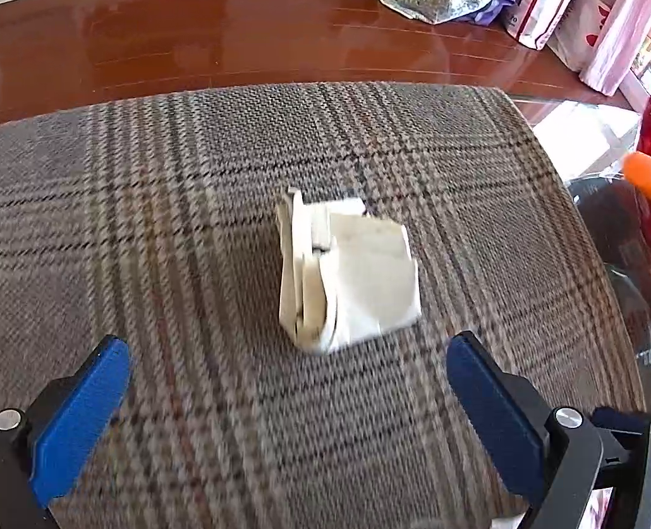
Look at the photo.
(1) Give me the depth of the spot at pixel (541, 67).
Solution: 113.0 cm
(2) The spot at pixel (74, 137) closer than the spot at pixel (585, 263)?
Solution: yes
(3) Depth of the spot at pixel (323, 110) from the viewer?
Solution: 20.5 cm
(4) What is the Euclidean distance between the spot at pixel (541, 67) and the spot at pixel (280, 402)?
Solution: 148.7 cm
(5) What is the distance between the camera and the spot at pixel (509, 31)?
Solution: 113.3 cm
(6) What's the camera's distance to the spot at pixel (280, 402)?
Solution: 14.5 cm
